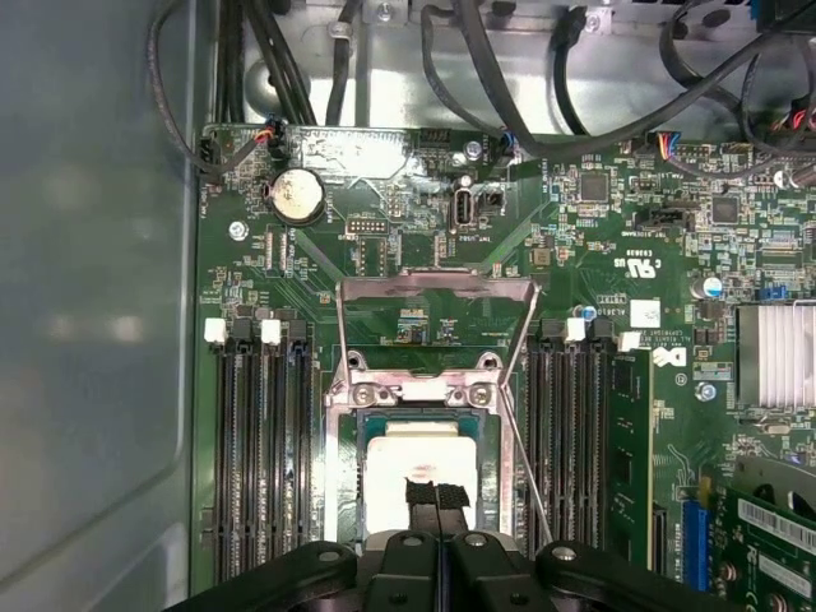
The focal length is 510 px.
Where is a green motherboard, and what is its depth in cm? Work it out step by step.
Position in the image: (621, 241)
Edges: (195, 360), (737, 360)
Span in pixels = 737 - 195 = 542 px
Physical span ~ 22.8 cm
Depth = focal length * physical span / span in pixels = 510 * 22.8 / 542 = 21.5 cm
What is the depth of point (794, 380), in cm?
20.6
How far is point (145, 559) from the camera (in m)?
0.169
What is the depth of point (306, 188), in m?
0.201
